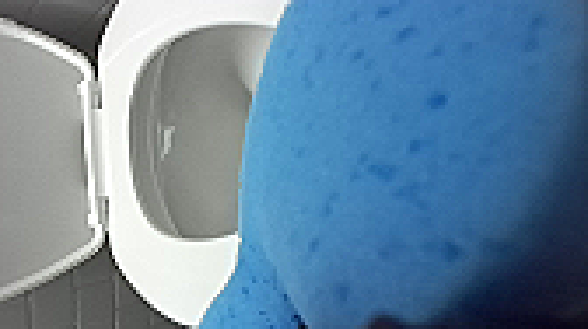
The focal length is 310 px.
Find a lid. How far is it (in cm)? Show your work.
Pixel: (50, 236)
Edges: (52, 43), (52, 278)
Apparent span = 278 - 43 = 235 px
Physical span: about 32.6 cm
Depth = focal length * physical span / apparent span = 310 * 32.6 / 235 = 43.0 cm
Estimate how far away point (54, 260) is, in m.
0.421
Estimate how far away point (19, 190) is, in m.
0.408
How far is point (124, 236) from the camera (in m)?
0.419
